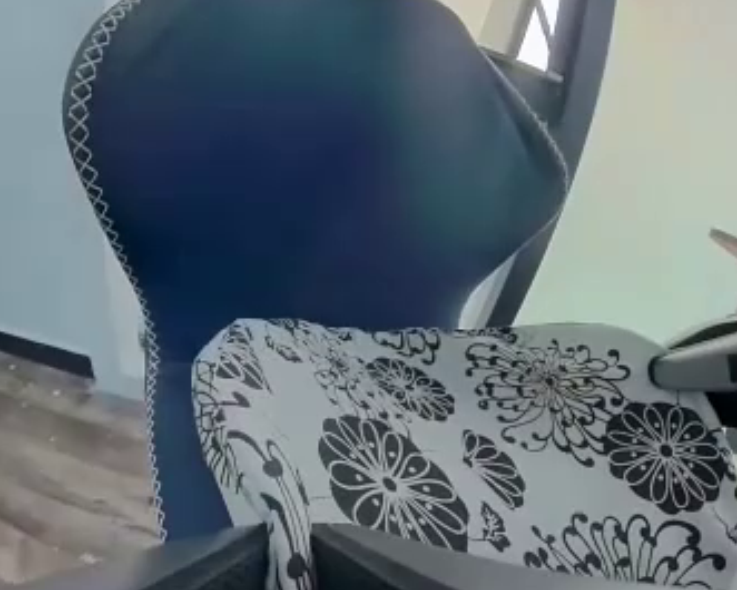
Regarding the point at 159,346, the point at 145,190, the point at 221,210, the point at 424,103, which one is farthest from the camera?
the point at 424,103

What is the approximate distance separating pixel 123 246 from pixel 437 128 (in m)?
0.281

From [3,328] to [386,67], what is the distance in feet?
3.546

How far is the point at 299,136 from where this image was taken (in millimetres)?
240

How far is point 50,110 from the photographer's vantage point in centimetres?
42.9

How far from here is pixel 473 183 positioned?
33.8 cm

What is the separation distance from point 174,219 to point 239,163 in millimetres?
58

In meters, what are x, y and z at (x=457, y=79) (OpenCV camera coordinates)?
(0.088, -0.199, 0.301)

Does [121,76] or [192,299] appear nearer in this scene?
[121,76]

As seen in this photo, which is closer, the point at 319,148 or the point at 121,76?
the point at 121,76

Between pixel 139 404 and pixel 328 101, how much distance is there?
77.7 centimetres

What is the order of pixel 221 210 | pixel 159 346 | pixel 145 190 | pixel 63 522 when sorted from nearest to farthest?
pixel 145 190 → pixel 221 210 → pixel 159 346 → pixel 63 522

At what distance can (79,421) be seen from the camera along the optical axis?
543mm

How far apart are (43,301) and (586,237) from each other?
4.631 feet

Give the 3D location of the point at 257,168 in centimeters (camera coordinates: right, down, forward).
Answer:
(-7.4, -9.1, 22.5)

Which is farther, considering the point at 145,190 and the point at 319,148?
the point at 319,148

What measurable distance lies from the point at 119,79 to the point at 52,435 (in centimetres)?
77.7

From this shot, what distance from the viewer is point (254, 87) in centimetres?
21.0

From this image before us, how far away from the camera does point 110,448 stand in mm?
528

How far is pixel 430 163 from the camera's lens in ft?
1.017

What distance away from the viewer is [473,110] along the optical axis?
326 mm

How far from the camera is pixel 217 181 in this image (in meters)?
0.209

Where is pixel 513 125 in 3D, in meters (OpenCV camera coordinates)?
(0.157, -0.181, 0.353)
